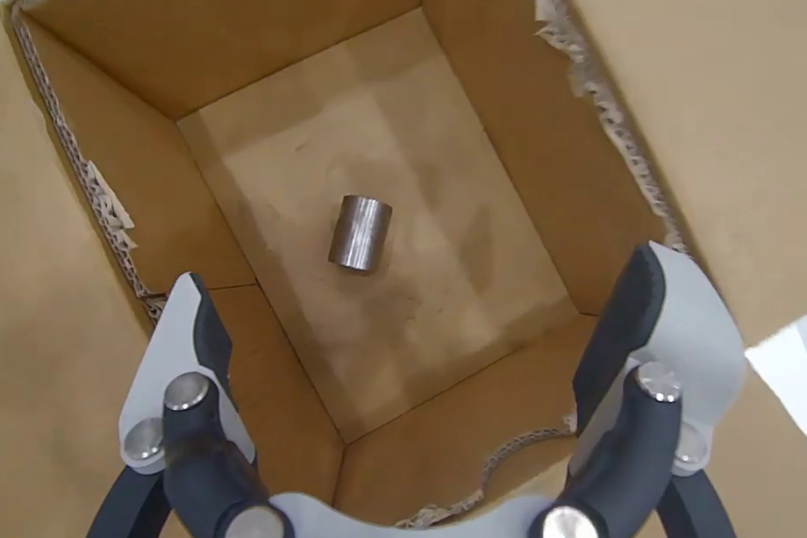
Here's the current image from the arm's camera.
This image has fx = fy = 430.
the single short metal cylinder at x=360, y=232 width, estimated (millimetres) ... 37
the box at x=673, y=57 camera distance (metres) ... 0.196
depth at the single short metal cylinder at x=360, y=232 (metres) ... 0.296
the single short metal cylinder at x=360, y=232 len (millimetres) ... 53
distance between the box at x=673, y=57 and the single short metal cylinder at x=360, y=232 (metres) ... 0.210
